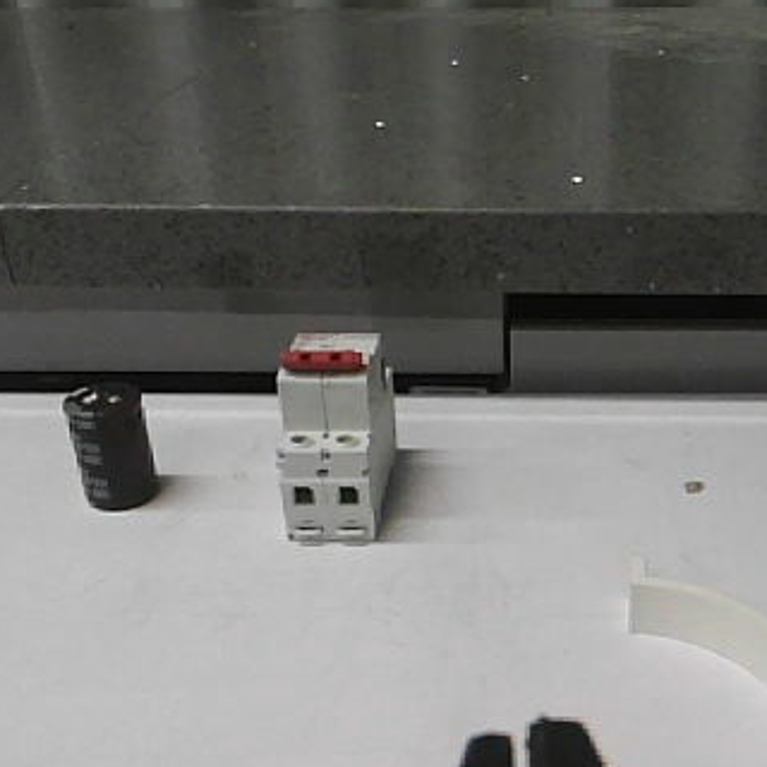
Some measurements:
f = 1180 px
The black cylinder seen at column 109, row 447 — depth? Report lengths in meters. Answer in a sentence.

The distance between the lens and the black cylinder seen at column 109, row 447 is 0.479 meters.

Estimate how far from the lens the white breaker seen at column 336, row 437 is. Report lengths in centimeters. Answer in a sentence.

In camera coordinates, the white breaker seen at column 336, row 437 has a depth of 45.7 centimeters.

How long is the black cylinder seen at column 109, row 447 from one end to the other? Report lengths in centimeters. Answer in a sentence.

Measured end to end, the black cylinder seen at column 109, row 447 is approximately 5.2 centimeters.

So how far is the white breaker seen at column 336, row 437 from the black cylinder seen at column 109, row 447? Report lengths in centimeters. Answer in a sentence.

The distance separating the white breaker seen at column 336, row 437 and the black cylinder seen at column 109, row 447 is roughly 9.8 centimeters.

